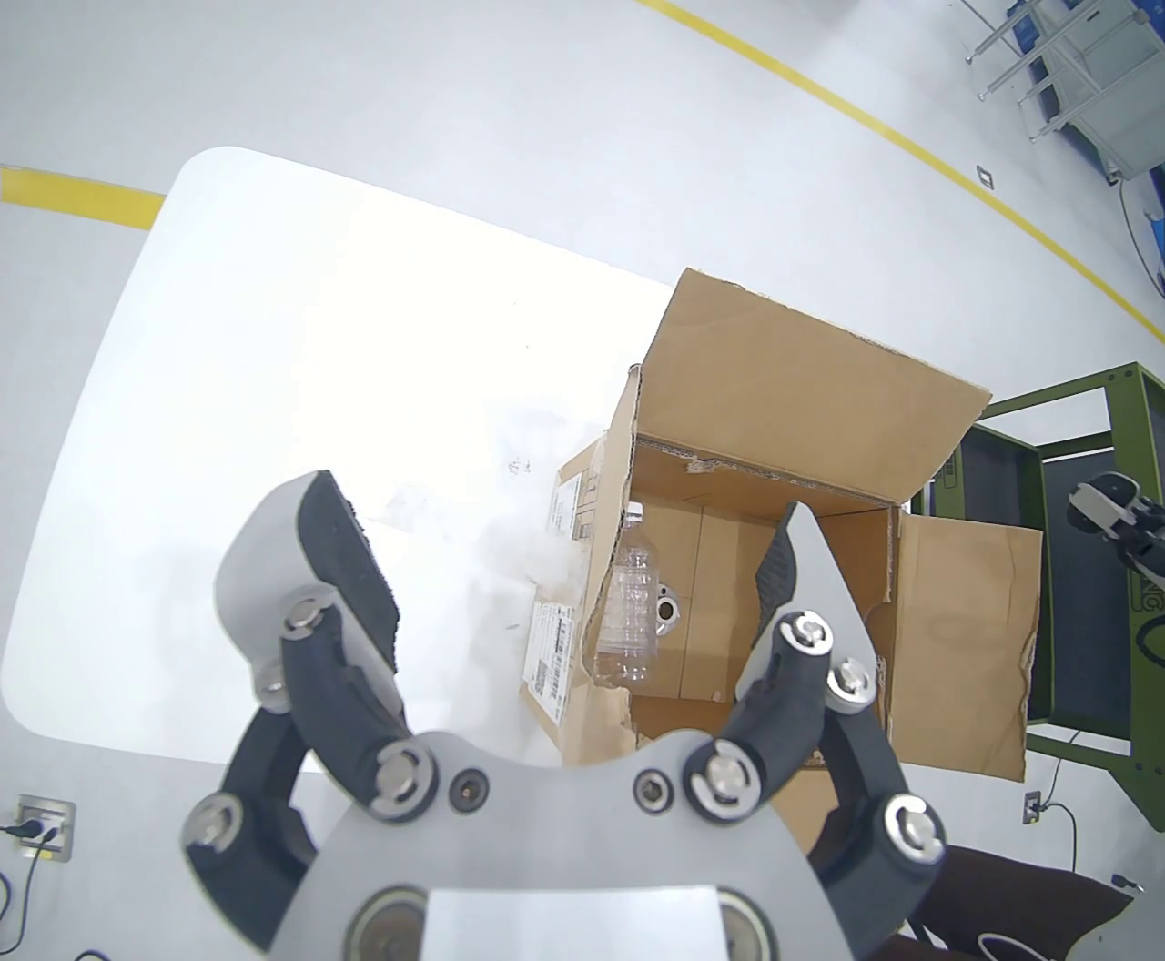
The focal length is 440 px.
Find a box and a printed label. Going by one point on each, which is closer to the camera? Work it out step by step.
Box: at (750, 409), depth ≈ 33.1 cm
Printed label: at (552, 625), depth ≈ 37.4 cm
Depths: 33.1 < 37.4
Closer: box
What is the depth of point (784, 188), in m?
1.53
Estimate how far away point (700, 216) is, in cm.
139.3
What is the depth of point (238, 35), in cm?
103.8
